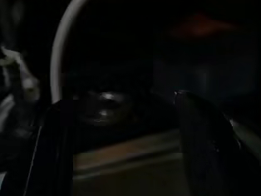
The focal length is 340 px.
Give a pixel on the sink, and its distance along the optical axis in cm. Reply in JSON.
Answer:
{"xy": [108, 194], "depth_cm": 43.6}

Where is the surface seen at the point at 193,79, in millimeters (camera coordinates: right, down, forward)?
(82, -26, 455)

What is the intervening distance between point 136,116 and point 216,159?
39.4 centimetres

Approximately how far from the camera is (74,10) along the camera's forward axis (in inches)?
12.26

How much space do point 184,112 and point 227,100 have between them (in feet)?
1.314

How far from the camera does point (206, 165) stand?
84mm

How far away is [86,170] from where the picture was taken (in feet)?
1.406

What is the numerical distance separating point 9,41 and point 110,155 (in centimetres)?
18.9

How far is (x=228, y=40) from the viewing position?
17.16 inches

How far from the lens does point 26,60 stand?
0.406 meters

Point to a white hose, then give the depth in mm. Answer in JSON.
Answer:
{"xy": [67, 18], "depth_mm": 316}

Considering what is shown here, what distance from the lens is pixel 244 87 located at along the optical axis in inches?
18.95

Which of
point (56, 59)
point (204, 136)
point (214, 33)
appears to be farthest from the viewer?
point (214, 33)

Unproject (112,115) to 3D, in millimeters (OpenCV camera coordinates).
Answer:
(-25, 23, 467)

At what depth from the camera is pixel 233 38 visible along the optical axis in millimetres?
437

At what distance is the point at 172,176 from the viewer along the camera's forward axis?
444mm

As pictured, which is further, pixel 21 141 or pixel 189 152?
pixel 21 141

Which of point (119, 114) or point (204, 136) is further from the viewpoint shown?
point (119, 114)

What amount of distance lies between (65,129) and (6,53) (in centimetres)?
34.0
